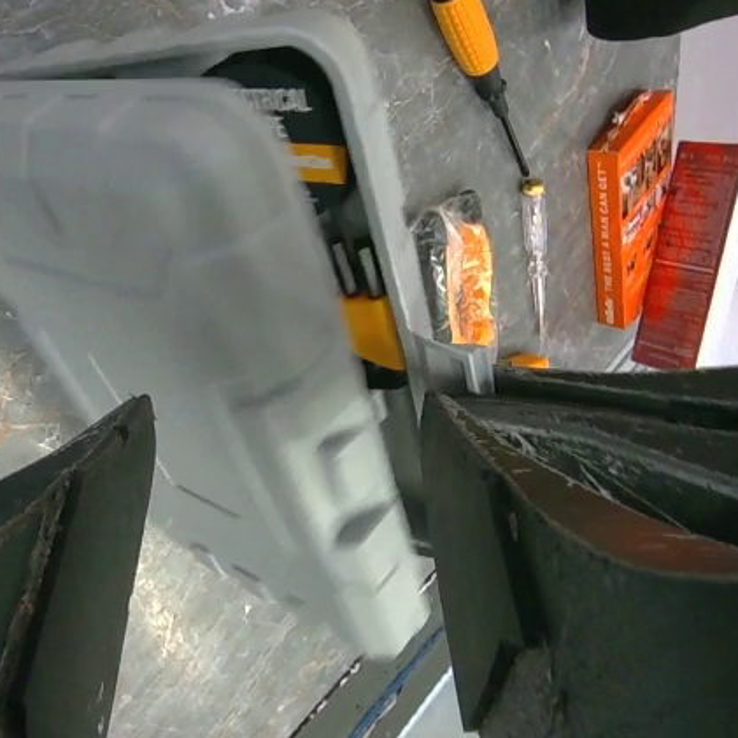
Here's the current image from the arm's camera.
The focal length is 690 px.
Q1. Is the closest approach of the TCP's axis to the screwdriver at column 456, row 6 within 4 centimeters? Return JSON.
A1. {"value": false}

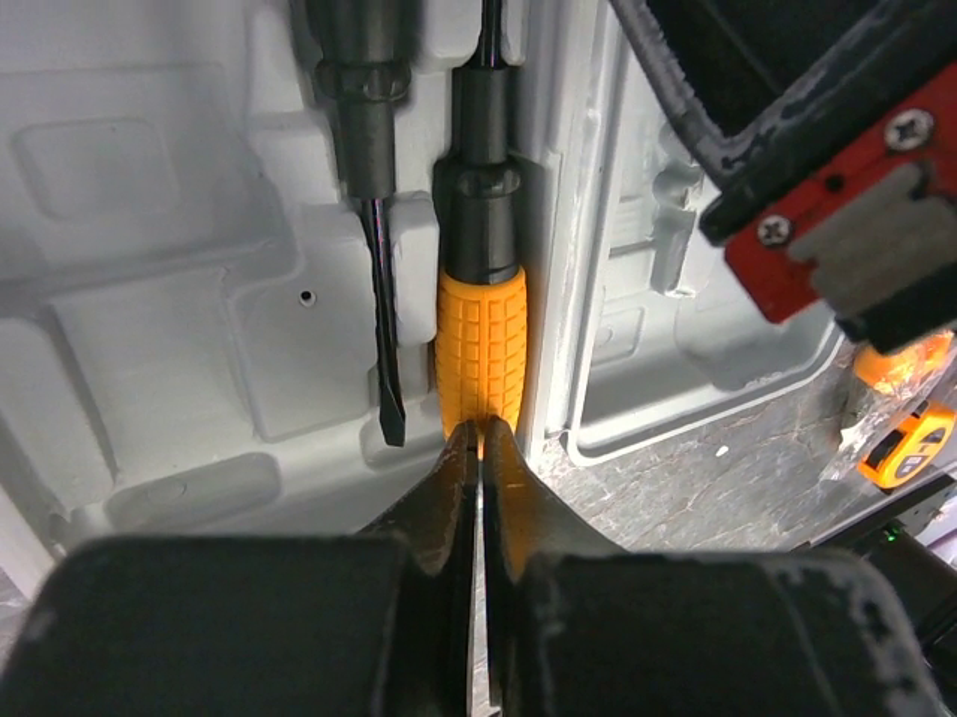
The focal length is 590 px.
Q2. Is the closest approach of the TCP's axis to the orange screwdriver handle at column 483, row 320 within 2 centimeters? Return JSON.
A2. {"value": false}

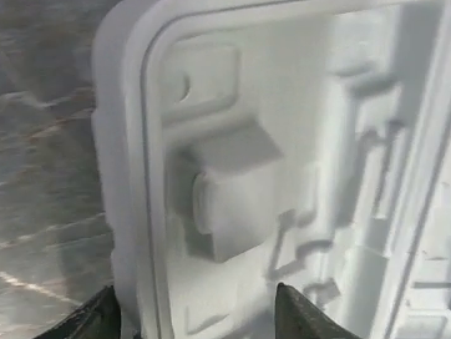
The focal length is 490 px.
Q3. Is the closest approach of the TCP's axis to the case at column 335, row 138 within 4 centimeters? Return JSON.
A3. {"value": false}

